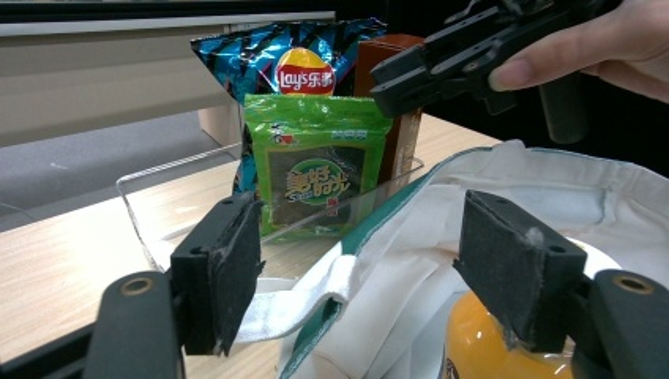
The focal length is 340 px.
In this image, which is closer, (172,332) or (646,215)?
(172,332)

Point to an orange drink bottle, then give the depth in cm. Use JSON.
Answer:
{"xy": [480, 349], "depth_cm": 12.5}

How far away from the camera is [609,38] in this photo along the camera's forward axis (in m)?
0.163

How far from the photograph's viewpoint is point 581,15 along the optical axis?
174 mm

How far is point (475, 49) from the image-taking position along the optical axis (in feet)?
0.666

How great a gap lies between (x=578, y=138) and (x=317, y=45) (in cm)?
22.2

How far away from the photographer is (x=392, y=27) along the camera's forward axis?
1319 mm

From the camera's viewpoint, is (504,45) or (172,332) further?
(504,45)

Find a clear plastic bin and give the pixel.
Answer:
(180, 207)

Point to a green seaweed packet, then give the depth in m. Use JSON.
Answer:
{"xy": [316, 176], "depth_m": 0.295}

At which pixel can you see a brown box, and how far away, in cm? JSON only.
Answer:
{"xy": [395, 133], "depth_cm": 29.2}

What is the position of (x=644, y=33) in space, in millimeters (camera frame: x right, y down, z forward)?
(145, -72, 158)

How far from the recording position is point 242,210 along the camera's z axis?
0.089m

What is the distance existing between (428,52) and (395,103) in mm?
50

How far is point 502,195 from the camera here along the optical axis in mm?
272

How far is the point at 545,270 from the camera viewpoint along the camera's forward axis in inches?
2.64

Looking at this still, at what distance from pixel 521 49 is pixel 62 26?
1448 millimetres

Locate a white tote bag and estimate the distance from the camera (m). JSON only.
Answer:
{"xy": [418, 228], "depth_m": 0.279}

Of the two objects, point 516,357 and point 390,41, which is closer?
point 516,357

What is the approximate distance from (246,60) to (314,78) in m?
0.060

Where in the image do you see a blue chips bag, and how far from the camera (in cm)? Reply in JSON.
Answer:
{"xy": [302, 65], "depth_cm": 30.1}

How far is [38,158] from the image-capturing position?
1736mm

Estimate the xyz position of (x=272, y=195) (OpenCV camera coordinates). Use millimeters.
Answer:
(-54, 6, 304)
